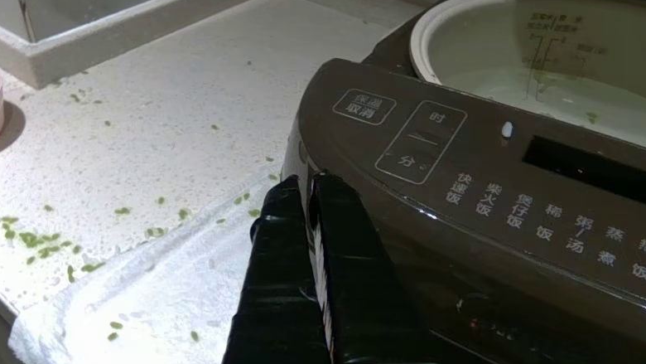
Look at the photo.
How much farther from the camera is point (260,26) than point (104,168)? 9.8 inches
How much farther from the camera is point (91,33) than point (610,152)? 15.2 inches
How much farther from the camera is point (45,233) than point (306,137)? 7.4 inches
